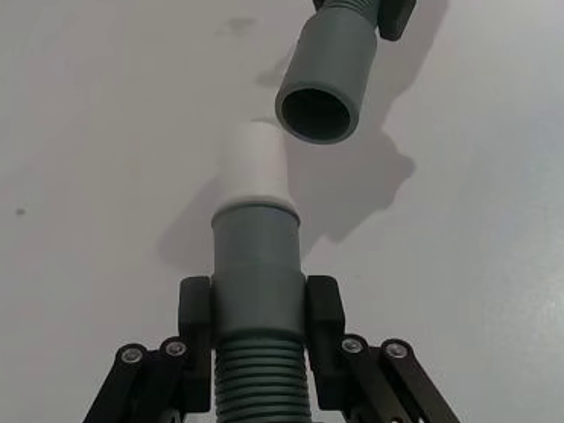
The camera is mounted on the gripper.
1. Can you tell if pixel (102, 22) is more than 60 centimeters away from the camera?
Nope.
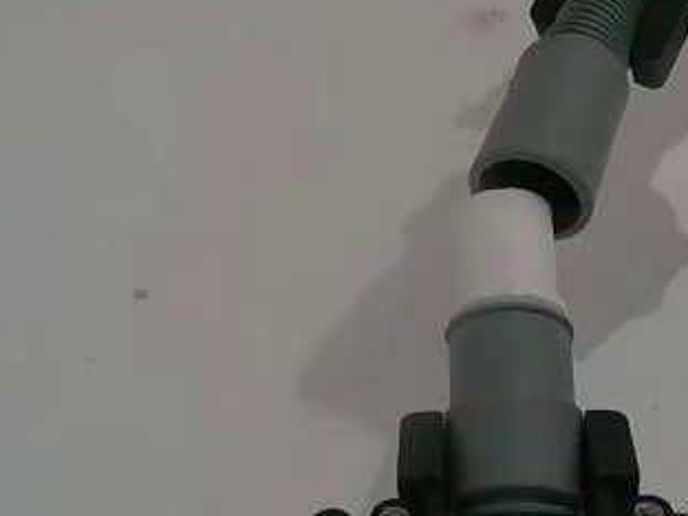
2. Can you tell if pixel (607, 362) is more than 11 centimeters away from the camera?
Yep.
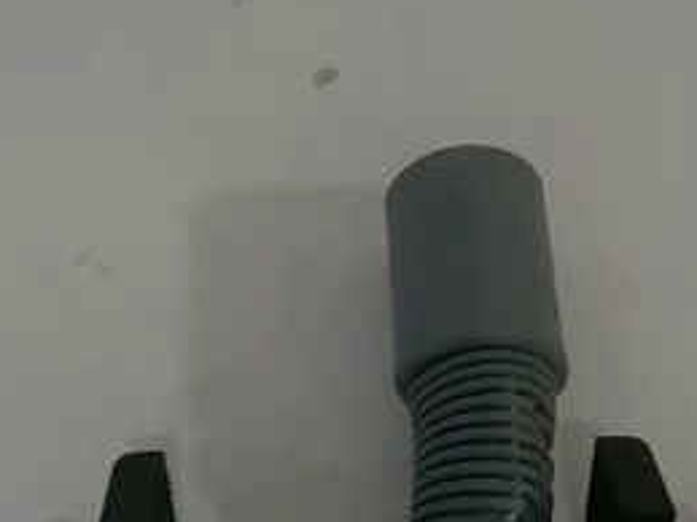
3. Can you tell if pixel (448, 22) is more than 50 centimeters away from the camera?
Nope.
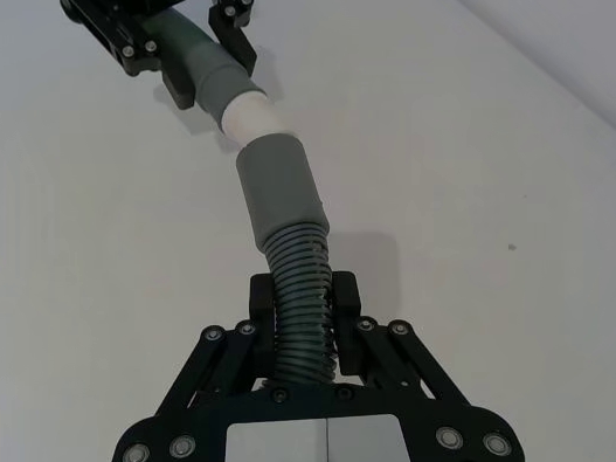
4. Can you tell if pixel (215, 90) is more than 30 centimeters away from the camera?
Nope.
